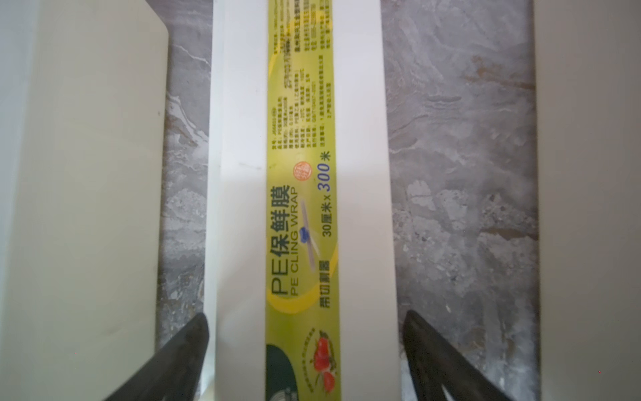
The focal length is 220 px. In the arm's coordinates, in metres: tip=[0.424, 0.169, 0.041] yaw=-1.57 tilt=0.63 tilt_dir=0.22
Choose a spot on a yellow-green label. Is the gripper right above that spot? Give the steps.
Yellow-green label: pixel (300, 173)
Where the gripper would land: (308, 325)
Gap right in the image ≈ -0.001 m
Gap up in the image ≈ 0.057 m
Image right, in the arm's axes = (cos(yaw), sin(yaw)) = (cos(-1.57), sin(-1.57)) = (0.001, -1.000)
Image up, in the arm's axes = (-sin(yaw), cos(yaw)) = (1.000, 0.001)
Move = gap right × image right + gap up × image up = -0.001 × (0.001, -1.000) + 0.057 × (1.000, 0.001) = (0.057, 0.001) m
Goal = tip + move = (0.424, 0.169) + (0.057, 0.001) = (0.481, 0.170) m
Length of the move = √(0.057² + 0.001²) = 0.057 m
Lined up (within 0.02 m)? 0.057 ≥ 0.02, so no
